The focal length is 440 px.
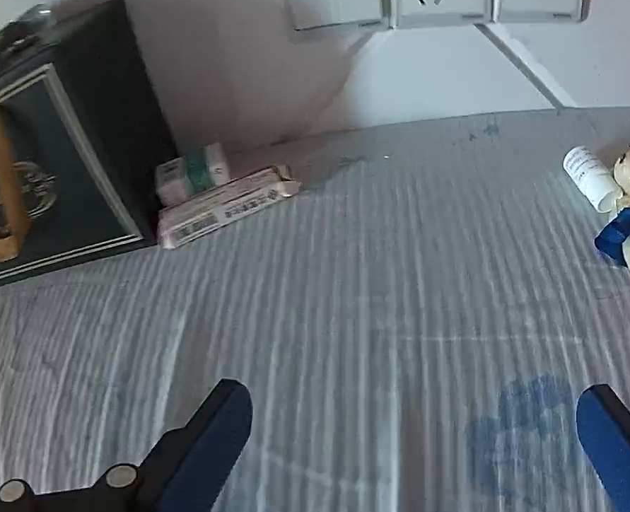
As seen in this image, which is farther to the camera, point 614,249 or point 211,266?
point 211,266

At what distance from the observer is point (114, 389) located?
0.21 meters

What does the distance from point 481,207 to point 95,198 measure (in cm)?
24.1

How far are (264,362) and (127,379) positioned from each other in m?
0.08

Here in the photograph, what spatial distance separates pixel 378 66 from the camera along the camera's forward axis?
0.916ft

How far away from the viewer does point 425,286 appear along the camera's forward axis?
0.701ft

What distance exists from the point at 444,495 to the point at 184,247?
0.689 feet

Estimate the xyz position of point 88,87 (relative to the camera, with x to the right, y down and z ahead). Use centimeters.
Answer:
(-14.3, -10.0, 22.6)

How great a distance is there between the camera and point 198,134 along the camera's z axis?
0.31 meters

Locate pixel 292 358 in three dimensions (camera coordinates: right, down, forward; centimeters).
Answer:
(-1.2, 4.8, 20.3)

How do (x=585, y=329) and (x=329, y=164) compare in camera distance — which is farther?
(x=329, y=164)

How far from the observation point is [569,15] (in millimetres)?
242

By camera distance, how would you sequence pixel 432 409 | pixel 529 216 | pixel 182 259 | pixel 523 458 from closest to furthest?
pixel 523 458, pixel 432 409, pixel 529 216, pixel 182 259

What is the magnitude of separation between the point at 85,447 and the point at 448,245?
22.7cm

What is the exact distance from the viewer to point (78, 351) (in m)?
0.24

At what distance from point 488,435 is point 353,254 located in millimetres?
120

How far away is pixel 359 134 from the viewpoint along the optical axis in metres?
0.31

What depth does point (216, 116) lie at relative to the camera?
30.2 cm

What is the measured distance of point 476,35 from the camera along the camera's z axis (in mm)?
261

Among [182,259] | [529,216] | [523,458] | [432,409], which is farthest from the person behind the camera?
[182,259]

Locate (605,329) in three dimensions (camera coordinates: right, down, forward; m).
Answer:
(0.136, 0.035, 0.171)

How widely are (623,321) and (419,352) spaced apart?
103mm

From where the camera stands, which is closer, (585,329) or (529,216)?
(585,329)
